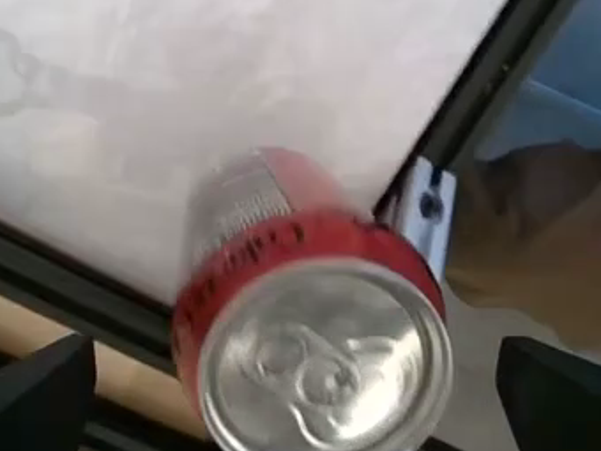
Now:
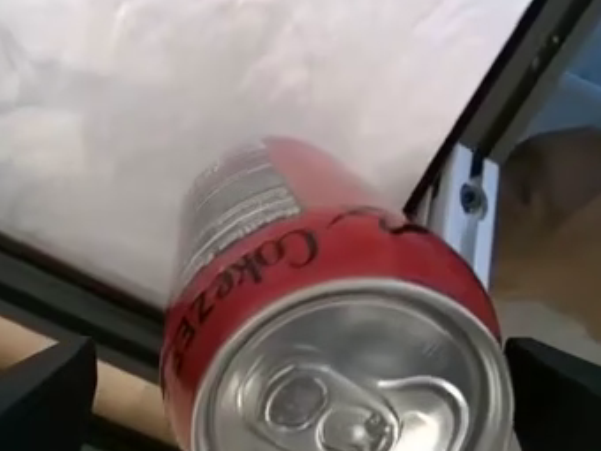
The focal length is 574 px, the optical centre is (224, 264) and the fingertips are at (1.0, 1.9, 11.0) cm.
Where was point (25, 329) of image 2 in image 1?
[44, 318]
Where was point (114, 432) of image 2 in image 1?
[112, 411]
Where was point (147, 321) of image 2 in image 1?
[148, 312]
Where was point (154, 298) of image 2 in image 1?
[154, 291]
